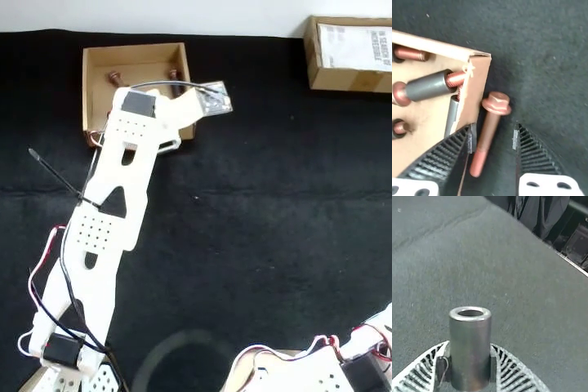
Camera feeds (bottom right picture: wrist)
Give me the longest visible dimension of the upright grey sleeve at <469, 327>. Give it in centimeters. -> 4.2 cm.
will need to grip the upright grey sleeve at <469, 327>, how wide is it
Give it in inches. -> 0.7 in.
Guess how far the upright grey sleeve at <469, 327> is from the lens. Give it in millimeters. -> 114 mm.
